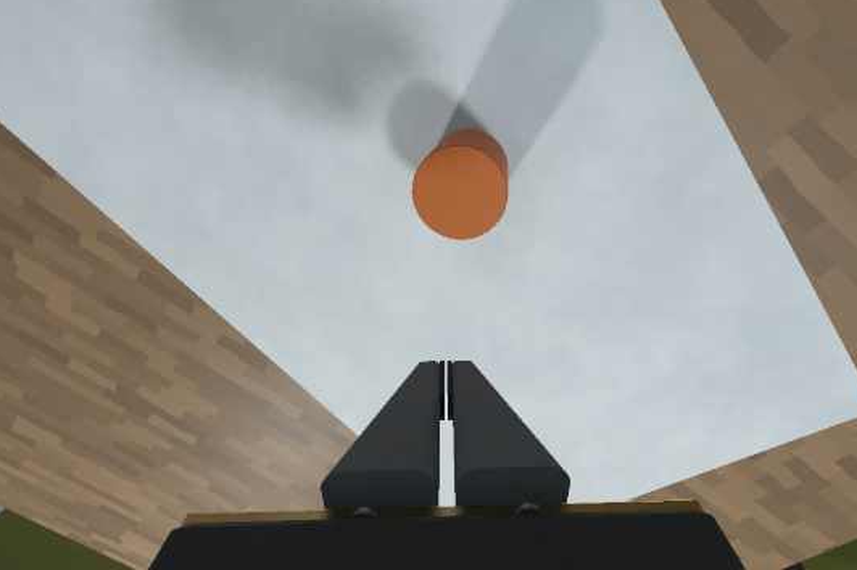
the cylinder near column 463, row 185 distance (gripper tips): 11 cm.
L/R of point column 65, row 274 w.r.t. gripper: Left.
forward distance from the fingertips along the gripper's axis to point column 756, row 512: 12 cm.
